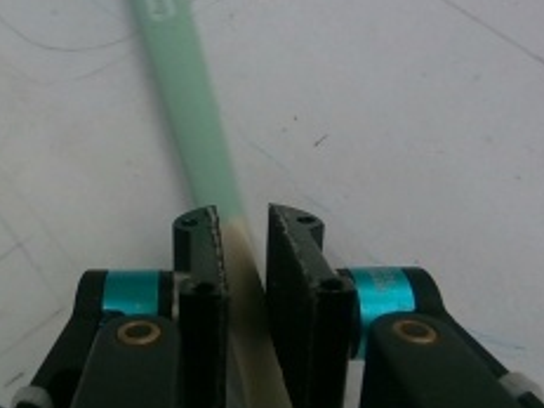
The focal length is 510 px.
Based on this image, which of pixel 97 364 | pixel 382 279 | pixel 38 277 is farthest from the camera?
pixel 38 277

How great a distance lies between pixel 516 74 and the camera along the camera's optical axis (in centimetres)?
14.3

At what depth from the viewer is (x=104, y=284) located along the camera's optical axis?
0.254 feet

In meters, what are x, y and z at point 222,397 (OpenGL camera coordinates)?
(-0.007, -0.029, -0.074)

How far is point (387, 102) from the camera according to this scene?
0.445 ft

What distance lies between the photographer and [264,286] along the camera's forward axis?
0.098 metres

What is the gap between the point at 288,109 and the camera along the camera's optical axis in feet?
0.435

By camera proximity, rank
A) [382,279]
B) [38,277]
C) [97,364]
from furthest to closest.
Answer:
[38,277] → [382,279] → [97,364]

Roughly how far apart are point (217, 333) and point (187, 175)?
5.7 centimetres

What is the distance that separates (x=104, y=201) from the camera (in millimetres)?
116

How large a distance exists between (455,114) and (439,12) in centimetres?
3.5

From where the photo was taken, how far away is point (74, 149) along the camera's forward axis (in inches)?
4.80

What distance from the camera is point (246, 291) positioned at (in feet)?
0.317

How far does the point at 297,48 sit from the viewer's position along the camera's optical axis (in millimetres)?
143

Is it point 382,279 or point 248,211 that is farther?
point 248,211

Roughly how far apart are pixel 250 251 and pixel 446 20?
0.306 ft

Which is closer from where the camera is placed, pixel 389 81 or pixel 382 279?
pixel 382 279

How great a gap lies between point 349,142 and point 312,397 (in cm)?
7.0

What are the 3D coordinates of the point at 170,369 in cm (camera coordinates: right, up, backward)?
(-1.2, -1.9, -5.8)

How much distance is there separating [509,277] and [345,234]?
0.035 metres

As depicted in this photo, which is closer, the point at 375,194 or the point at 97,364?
the point at 97,364

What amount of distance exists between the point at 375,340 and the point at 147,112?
0.086m

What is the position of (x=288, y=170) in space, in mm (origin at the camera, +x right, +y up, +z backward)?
(3, 8, -124)
